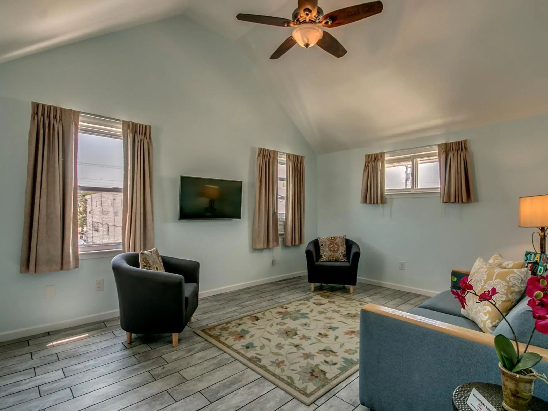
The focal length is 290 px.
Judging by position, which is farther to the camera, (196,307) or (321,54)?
(321,54)

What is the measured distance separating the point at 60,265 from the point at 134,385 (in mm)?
1594

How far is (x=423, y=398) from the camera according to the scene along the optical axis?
1512 mm

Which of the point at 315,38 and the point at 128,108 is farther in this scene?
the point at 128,108

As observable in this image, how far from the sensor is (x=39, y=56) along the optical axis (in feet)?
9.37

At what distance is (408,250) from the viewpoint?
455 centimetres

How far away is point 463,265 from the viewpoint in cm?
399

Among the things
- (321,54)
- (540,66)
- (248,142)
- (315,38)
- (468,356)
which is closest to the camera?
(468,356)

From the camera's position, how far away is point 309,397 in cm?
196

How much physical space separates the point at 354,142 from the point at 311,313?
3.08 meters

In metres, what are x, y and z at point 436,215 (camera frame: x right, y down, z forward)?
(2.37, 0.14, 4.26)

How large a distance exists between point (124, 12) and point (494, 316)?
3.87m

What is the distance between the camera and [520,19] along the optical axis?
2.72 meters

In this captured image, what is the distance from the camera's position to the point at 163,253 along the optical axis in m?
3.75

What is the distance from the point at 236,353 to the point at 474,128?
13.3 feet

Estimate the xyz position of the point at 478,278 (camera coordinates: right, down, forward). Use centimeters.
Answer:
(147, 53, 210)

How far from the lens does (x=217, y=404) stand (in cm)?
186

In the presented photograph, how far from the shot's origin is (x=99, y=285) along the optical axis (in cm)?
323

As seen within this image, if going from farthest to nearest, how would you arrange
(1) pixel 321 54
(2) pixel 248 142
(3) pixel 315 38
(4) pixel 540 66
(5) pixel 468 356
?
(2) pixel 248 142 > (1) pixel 321 54 > (4) pixel 540 66 > (3) pixel 315 38 > (5) pixel 468 356

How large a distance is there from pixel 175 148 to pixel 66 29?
5.36 feet

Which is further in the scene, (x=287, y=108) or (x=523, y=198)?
(x=287, y=108)

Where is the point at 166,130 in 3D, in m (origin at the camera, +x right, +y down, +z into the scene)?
(-1.41, -0.99, 3.77)

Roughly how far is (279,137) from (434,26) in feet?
9.04
